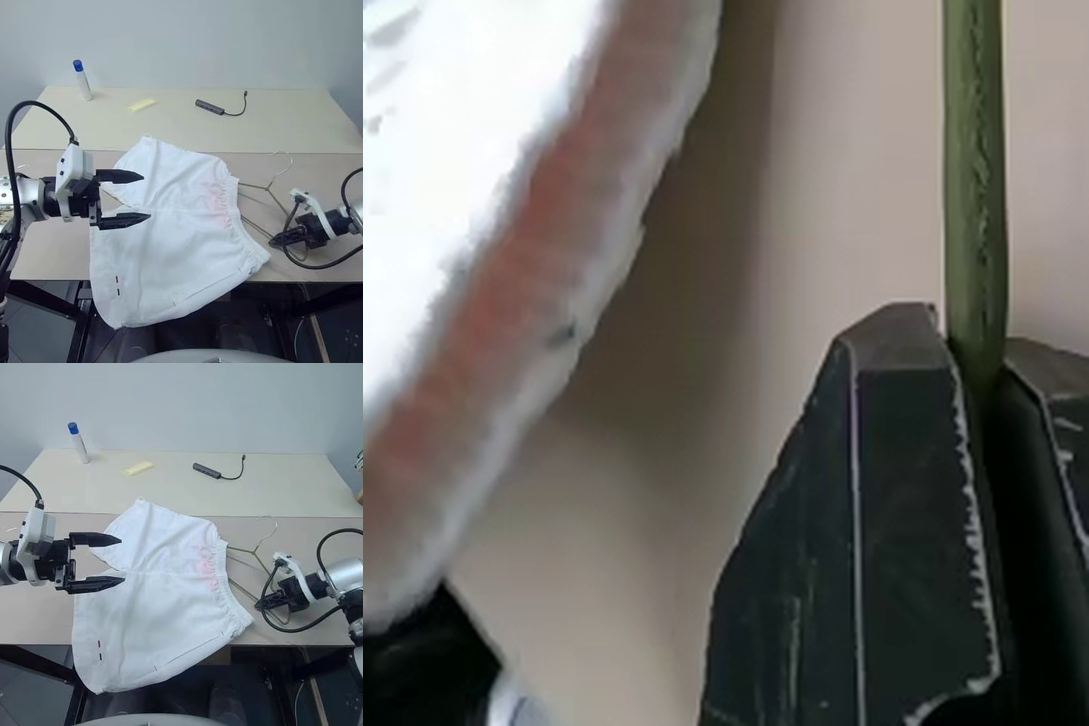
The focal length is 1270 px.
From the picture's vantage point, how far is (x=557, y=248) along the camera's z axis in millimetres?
113

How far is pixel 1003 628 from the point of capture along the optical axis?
60 mm

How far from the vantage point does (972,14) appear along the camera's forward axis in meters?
0.095

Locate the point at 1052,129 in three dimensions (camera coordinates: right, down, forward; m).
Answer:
(0.026, -0.019, 0.099)

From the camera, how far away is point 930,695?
58 millimetres

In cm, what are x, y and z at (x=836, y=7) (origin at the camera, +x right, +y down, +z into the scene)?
(1.0, -3.1, 10.8)

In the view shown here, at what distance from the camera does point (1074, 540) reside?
0.065 metres

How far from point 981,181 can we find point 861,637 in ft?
0.148

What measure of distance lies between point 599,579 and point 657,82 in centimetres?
5.7

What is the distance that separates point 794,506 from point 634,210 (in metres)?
0.051

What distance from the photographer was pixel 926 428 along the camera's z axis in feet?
0.234

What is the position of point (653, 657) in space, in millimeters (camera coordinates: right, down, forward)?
(-7, 31, 138)

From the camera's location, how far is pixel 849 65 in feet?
0.358

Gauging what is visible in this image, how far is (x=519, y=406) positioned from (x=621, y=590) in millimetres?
32

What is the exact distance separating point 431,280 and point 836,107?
0.122ft

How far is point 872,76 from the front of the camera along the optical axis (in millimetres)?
108

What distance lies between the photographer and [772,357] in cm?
11.9
